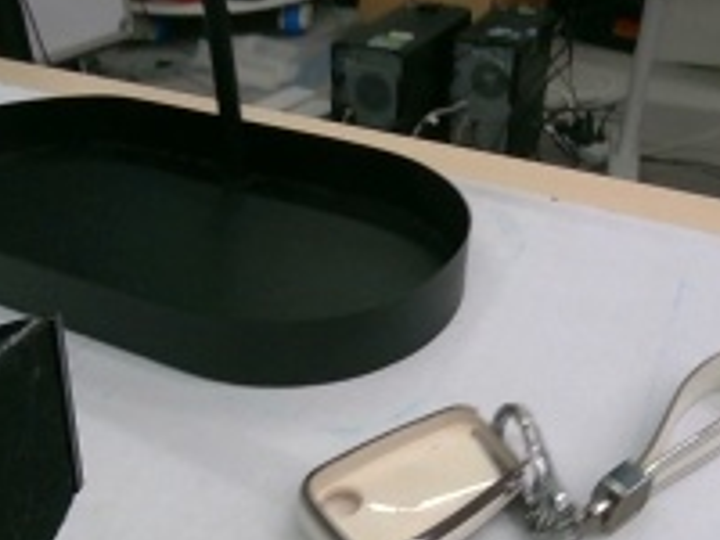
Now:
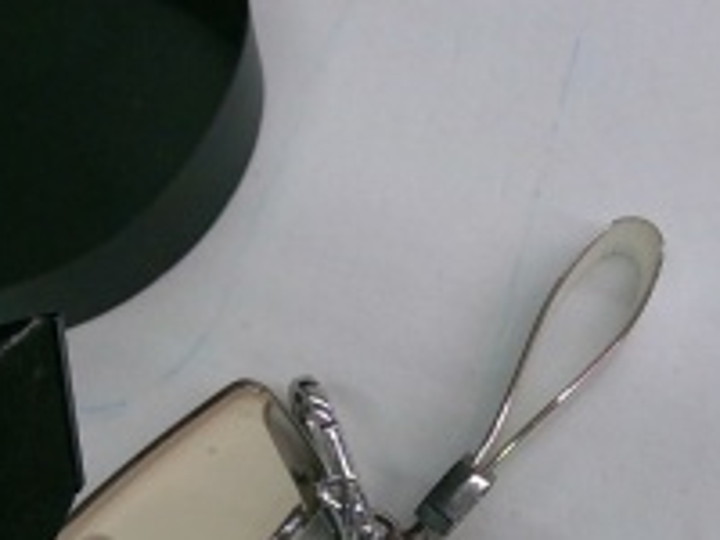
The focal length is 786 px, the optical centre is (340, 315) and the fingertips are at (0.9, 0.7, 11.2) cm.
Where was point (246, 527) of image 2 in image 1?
[460, 489]
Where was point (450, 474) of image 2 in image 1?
[618, 469]
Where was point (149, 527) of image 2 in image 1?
[385, 483]
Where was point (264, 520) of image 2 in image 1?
[474, 486]
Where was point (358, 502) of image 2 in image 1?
[550, 474]
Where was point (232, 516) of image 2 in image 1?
[448, 483]
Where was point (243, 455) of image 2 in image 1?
[457, 450]
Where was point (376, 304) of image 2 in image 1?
[547, 395]
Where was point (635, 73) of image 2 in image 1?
out of view
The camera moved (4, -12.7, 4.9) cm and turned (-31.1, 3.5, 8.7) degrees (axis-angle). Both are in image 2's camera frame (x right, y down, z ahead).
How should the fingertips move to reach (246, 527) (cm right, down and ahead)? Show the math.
In image 1: (460, 489)
Lens distortion: small
Without the rotation = (460, 489) rotated by (31.1, -3.5, -8.7) degrees = (405, 35)
Shift in y = 35 - 527 = -492 px
Pixels from centre = 35 - 315 = -280 px
Depth = (focal length * move down - pixels from centre * move ahead) / shift = (786 * (-12.7) - (-280) * 4.9) / (-492) = (-9982.2 - (-1372)) / (-492) = -8610.2 / (-492) = 17.5 cm
Right of the camera = (x - centre x) * depth / focal length = (246 - 340) * 17.5 / 786 = -2.1 cm
Down from the camera = (y - centre y) * depth / focal length = (527 - 315) * 17.5 / 786 = 4.7 cm
Offset = (right, down, depth) - fingertips = (-2.1, 4.7, 17.5) - (0.9, 0.7, 11.2) = (-3.0, 4.0, 6.3) cm
Between the fingers? no
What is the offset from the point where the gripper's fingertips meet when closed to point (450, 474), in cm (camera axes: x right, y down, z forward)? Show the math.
In image 1: (618, 469)
Lens distortion: small
Without the rotation = (618, 469) rotated by (31.1, -3.5, -8.7) degrees = (565, -12)
Shift in y = -12 - 474 = -486 px
Pixels from centre = -12 - 315 = -327 px
Depth = (focal length * move down - pixels from centre * move ahead) / shift = (786 * (-12.7) - (-327) * 4.9) / (-486) = (-9982.2 - (-1602.3)) / (-486) = -8379.9 / (-486) = 17.2 cm
Right of the camera = (x - centre x) * depth / focal length = (450 - 340) * 17.2 / 786 = 2.4 cm
Down from the camera = (y - centre y) * depth / focal length = (474 - 315) * 17.2 / 786 = 3.5 cm
Offset = (right, down, depth) - fingertips = (2.4, 3.5, 17.2) - (0.9, 0.7, 11.2) = (1.5, 2.8, 6.0) cm
Between the fingers? no
